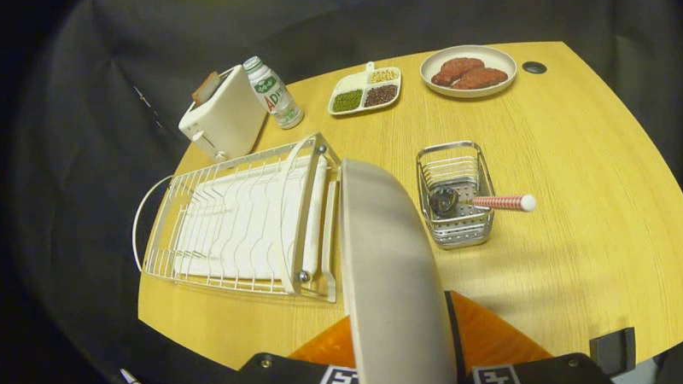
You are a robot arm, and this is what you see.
How far back from the lens is the point at [278, 324]? Tell me briefly. Answer: The distance from the camera to the point at [278, 324] is 14.0 inches.
How far back from the lens is the point at [481, 257]? Tell me briefly. Answer: The distance from the camera to the point at [481, 257] is 11.5 inches.
How far back from the lens is the point at [272, 211]? Tell me briefly. Answer: The distance from the camera to the point at [272, 211] is 18.4 inches.
How far back from the lens is the point at [327, 159]? Tell me briefly. Answer: The distance from the camera to the point at [327, 159] is 17.6 inches.
How far back from the lens is the point at [224, 329]? Tell me briefly. Answer: The distance from the camera to the point at [224, 329] is 15.4 inches.
How far back from the lens is the point at [204, 195]? Tell me briefly. Answer: The distance from the camera to the point at [204, 195] is 23.5 inches.
